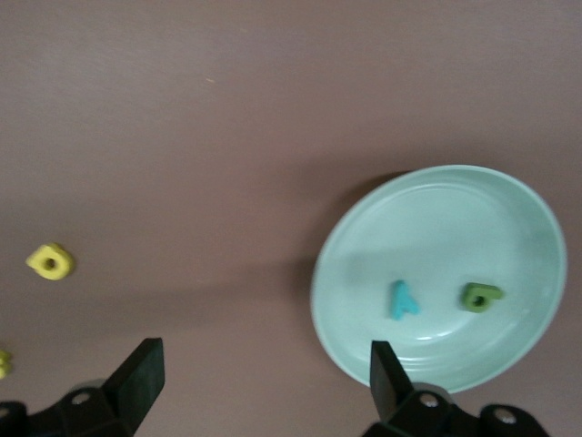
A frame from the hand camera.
Tell me the end-effector-frame translation to the green plate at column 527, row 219. (Unit: m) Return JSON. Positive means left and up and forward. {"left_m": -0.192, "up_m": 0.047, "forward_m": 0.108}
